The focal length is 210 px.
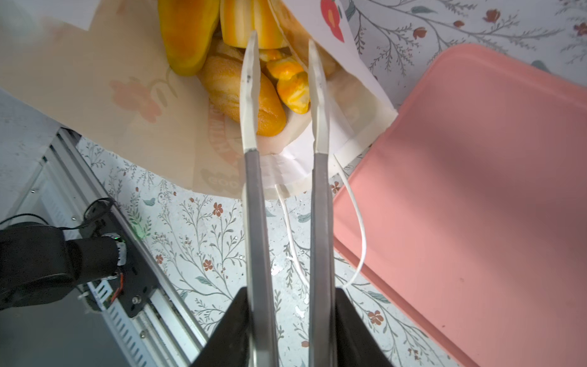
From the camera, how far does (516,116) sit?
8.77 inches

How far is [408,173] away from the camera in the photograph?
0.25m

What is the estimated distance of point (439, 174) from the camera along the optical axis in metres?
0.24

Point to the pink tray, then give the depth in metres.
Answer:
(482,192), 0.225 metres

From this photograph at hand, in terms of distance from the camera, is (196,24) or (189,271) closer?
(196,24)

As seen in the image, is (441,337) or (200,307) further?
(200,307)

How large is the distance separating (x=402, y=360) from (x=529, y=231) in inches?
7.09

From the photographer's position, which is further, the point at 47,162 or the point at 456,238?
the point at 47,162

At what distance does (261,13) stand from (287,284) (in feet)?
0.89

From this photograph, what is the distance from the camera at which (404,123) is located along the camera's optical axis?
10.00 inches

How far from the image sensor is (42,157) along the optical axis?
0.46 metres

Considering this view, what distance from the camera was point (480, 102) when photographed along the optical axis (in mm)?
233

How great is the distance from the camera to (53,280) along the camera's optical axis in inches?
10.06

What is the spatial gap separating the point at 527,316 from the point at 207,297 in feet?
1.21

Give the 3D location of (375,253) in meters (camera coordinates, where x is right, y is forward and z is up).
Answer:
(0.096, 0.249, -0.077)

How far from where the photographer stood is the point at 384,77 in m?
0.27

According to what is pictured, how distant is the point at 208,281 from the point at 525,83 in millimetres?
449

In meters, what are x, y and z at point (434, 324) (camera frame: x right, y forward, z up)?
(0.149, 0.226, -0.139)
